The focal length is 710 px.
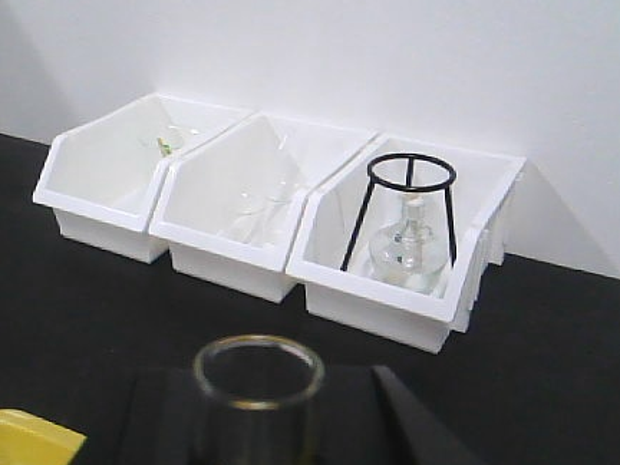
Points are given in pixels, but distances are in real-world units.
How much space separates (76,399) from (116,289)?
0.165m

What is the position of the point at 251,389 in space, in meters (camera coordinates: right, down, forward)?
(-0.008, 0.022, 0.097)

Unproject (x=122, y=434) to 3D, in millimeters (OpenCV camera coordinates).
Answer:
(-25, 27, 94)

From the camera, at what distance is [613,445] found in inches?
21.98

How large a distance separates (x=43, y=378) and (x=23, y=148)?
551mm

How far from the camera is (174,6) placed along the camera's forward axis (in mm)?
856

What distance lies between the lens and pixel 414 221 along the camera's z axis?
2.281 feet

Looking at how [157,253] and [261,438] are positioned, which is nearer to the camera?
[261,438]

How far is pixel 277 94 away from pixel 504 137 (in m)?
0.265

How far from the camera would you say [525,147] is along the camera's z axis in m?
0.749

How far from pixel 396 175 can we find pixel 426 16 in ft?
0.555

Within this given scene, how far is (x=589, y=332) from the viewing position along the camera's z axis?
683 millimetres

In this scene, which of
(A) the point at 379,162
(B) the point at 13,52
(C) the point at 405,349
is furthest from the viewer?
(B) the point at 13,52

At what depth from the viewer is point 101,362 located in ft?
2.027

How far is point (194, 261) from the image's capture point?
72.5 cm

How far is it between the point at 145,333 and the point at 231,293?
0.103 meters

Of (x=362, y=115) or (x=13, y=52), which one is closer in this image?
(x=362, y=115)

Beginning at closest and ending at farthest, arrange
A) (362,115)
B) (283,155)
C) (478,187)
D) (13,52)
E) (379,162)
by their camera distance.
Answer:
(379,162) < (478,187) < (362,115) < (283,155) < (13,52)

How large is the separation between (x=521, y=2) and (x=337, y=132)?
235mm

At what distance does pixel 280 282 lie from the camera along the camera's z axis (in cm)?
68.8

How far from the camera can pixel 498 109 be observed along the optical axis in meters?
0.746

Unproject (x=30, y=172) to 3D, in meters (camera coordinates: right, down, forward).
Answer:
(-0.390, -0.083, 0.966)

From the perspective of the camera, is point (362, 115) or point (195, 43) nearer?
point (362, 115)
